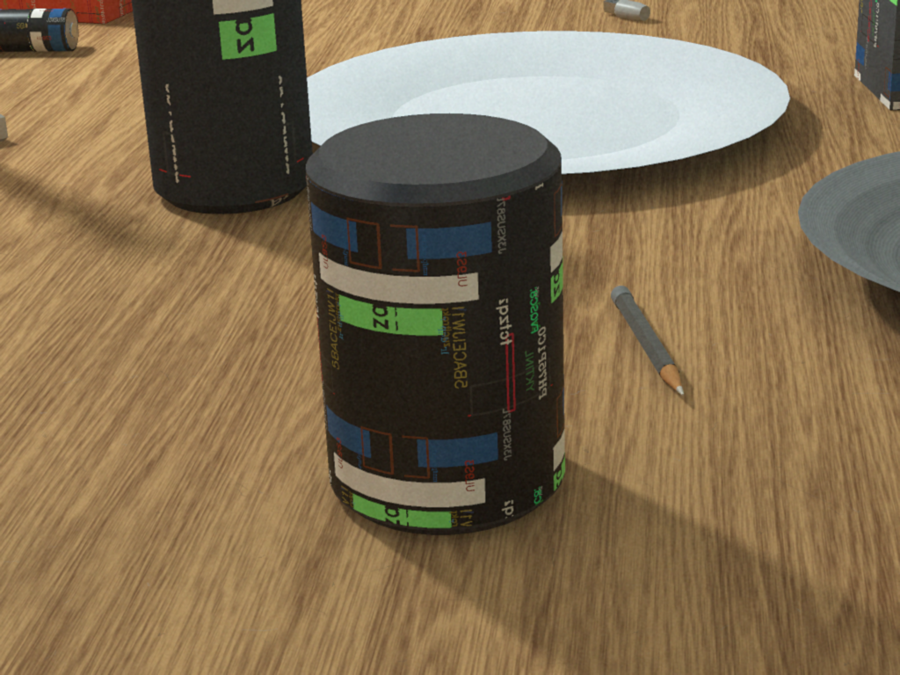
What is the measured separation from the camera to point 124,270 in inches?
27.86

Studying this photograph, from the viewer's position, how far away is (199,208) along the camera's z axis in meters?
0.763

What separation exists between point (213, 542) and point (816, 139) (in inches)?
17.44

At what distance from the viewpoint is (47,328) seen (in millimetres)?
655

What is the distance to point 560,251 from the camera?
0.491 m

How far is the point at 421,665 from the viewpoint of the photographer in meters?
0.443

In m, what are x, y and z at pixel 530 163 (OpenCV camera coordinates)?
(0.022, -0.048, 0.470)

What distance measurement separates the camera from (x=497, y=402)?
1.587 ft

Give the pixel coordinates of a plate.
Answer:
(562, 92)

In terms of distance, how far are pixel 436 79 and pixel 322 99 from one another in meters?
0.080

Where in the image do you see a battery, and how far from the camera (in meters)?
(38, 30), 1.032 meters

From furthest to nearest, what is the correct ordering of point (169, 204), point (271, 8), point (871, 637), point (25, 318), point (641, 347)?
point (169, 204) > point (271, 8) > point (25, 318) > point (641, 347) > point (871, 637)

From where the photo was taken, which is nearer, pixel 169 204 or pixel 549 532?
pixel 549 532

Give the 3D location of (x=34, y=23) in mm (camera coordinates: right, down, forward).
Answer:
(-254, -192, 1032)

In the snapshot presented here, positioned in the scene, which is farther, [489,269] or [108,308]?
[108,308]

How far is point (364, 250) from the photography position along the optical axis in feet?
1.532

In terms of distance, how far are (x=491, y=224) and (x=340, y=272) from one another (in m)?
0.046

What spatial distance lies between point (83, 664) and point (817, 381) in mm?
273

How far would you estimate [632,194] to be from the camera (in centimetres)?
76.9
